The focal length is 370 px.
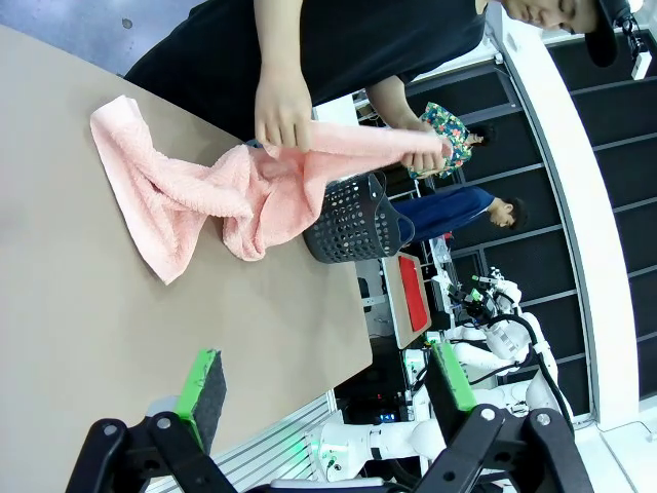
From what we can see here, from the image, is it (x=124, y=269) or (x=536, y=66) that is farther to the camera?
(x=536, y=66)

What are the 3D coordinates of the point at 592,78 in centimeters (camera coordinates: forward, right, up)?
(315.0, 304.2, 198.8)

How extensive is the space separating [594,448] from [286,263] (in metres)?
3.873

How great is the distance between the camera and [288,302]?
816mm

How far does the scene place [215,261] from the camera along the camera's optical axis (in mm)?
623

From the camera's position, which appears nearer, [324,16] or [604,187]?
[324,16]

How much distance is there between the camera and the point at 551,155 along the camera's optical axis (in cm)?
340.7

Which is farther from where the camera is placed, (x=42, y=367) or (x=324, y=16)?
(x=324, y=16)

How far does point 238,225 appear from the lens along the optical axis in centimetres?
64.4

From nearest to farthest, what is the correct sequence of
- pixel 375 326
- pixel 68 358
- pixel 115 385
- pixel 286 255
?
pixel 68 358
pixel 115 385
pixel 286 255
pixel 375 326

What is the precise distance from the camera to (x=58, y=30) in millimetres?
1123

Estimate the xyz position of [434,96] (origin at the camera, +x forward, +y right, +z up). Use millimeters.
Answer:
(4045, 1281, 1858)

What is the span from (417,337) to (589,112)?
3.217 metres

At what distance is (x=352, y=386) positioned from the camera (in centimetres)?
220.4

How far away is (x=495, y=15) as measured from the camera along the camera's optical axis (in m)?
3.314

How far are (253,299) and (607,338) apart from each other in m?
4.000

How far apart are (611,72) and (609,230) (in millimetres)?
1883

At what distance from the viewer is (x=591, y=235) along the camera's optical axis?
10.549ft

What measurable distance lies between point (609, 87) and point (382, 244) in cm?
417.9

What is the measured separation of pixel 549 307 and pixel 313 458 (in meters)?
3.591

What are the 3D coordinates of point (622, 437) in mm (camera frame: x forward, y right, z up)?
(2635, 3085, -1926)

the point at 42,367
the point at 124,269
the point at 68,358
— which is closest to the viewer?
the point at 42,367

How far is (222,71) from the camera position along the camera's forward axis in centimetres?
65.1
